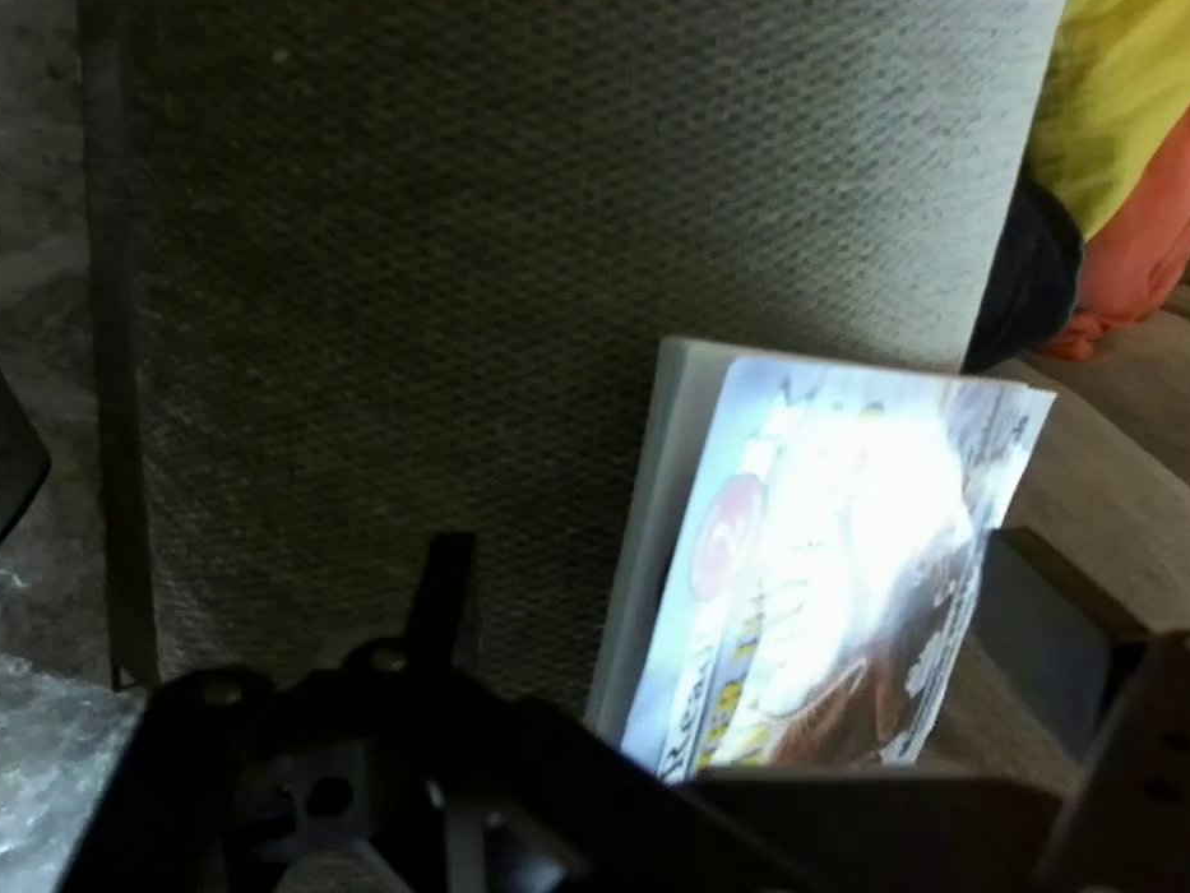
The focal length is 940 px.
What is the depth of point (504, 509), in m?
0.179
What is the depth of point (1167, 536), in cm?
61.1
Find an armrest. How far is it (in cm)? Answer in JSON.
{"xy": [504, 230], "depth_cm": 16.0}
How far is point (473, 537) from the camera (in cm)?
15.1
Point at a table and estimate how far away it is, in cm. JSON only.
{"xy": [4, 725], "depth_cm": 23.1}
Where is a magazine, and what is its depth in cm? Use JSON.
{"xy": [822, 560], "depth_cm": 20.8}
